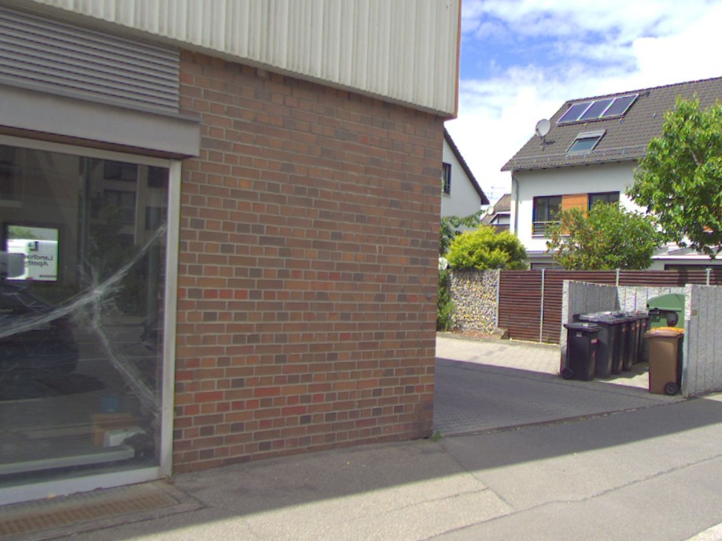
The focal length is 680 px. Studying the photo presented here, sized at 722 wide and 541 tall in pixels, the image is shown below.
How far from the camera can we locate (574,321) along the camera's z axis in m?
11.1

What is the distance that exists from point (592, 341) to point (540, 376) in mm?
1006

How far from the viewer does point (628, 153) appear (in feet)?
87.2

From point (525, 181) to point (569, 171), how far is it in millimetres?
2117

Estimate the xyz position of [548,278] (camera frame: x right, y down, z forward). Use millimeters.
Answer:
(5068, 203, 17192)

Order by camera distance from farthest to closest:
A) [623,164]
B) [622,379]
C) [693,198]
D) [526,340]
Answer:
[623,164] > [526,340] > [693,198] > [622,379]

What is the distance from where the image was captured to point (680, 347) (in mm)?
9791

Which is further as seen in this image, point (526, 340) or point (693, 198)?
point (526, 340)

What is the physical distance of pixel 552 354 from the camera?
1459cm

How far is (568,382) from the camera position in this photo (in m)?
10.5

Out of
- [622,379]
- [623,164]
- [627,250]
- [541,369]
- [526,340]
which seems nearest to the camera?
[622,379]

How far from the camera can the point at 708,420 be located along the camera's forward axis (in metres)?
7.84

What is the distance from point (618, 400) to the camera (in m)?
8.91

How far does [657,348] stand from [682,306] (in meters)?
1.25

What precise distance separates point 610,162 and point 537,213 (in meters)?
3.76

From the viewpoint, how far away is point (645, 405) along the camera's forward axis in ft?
28.4

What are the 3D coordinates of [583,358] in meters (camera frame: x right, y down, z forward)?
(3.85, 1.40, 11.01)

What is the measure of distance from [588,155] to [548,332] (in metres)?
13.3

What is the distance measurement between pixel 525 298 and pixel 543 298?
1.69ft

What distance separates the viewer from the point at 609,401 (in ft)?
29.0

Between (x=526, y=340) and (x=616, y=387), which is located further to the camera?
(x=526, y=340)

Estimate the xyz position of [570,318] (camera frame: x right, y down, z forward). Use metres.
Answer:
(3.74, 0.78, 11.39)
